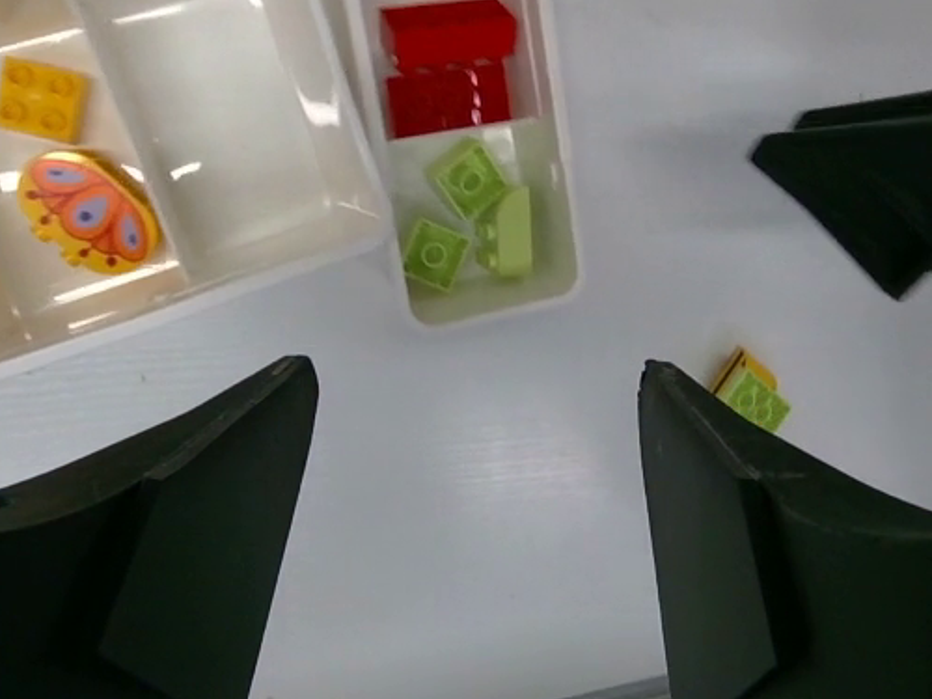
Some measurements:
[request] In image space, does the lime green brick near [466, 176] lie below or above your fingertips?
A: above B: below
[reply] A
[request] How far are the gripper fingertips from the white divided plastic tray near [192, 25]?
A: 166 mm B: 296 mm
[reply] B
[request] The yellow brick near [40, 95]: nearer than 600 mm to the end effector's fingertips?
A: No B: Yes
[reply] B
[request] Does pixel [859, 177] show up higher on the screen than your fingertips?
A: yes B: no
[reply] A
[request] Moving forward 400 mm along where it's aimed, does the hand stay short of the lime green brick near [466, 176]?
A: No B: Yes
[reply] A
